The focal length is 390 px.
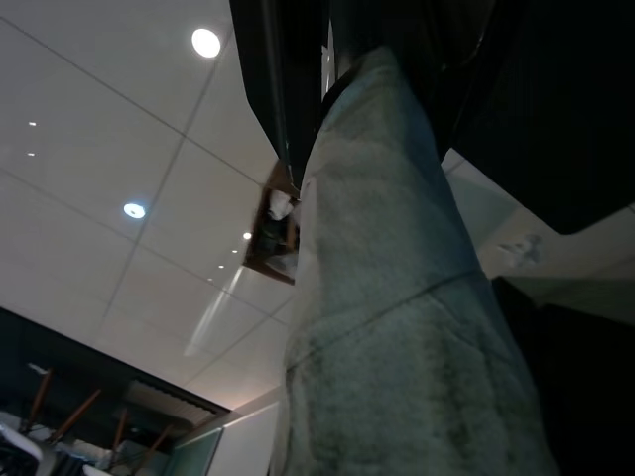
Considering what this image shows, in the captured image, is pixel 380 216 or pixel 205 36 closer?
pixel 380 216

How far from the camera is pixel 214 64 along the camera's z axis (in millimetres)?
854

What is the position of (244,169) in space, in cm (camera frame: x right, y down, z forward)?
(-19.5, -19.4, 103.1)

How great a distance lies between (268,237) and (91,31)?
0.596m

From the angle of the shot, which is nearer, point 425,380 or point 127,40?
point 425,380

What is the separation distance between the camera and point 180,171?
1.079 metres

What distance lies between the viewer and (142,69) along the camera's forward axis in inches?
35.04

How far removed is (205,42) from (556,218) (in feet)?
2.905

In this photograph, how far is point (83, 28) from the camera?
848 millimetres

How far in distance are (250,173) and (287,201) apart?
8.51 inches

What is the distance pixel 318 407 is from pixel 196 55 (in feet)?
3.054

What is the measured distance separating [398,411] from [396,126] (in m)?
0.044

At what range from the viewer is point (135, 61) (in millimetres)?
880

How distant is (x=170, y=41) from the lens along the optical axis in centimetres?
83.5

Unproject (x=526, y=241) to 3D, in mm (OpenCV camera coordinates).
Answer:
(528, -5, 1008)

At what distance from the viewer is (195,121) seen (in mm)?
958

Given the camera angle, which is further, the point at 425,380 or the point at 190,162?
the point at 190,162

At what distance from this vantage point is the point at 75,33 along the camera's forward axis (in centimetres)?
86.0

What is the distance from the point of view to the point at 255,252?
1025 millimetres

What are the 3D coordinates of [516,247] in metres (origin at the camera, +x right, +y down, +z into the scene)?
(0.513, 0.010, 1.028)

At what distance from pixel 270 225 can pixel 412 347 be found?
94.0 cm
